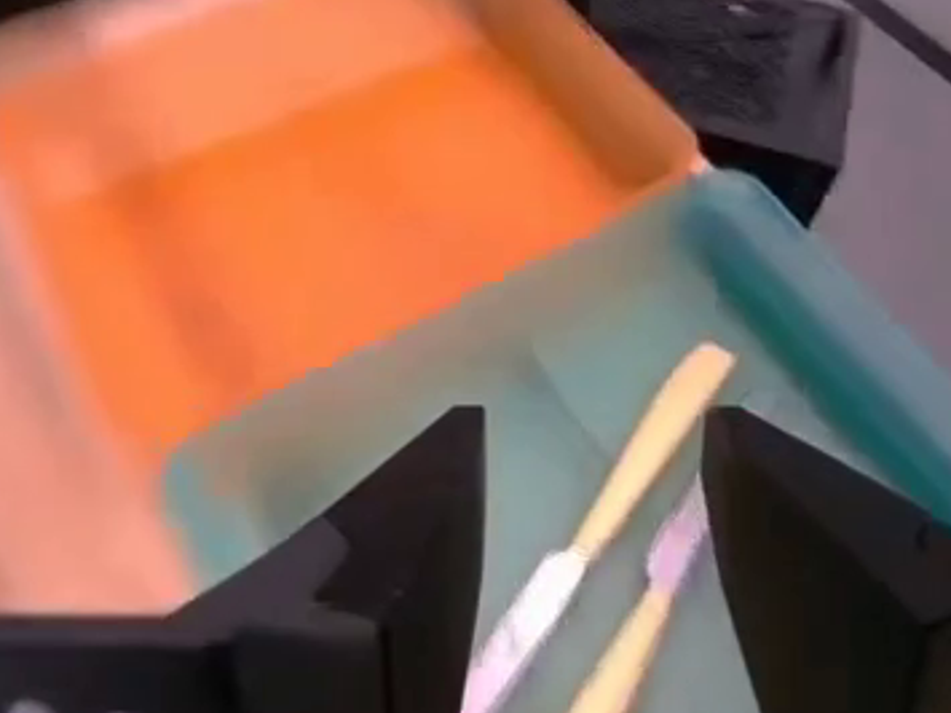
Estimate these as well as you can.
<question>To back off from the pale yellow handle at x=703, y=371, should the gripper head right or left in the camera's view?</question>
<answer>left</answer>
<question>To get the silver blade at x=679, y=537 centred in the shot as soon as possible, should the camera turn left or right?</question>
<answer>right</answer>
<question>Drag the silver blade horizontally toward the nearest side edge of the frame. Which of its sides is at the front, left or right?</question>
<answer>right</answer>
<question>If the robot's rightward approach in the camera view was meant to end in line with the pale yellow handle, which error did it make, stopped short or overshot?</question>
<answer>stopped short</answer>
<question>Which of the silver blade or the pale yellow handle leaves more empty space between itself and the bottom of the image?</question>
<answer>the pale yellow handle</answer>
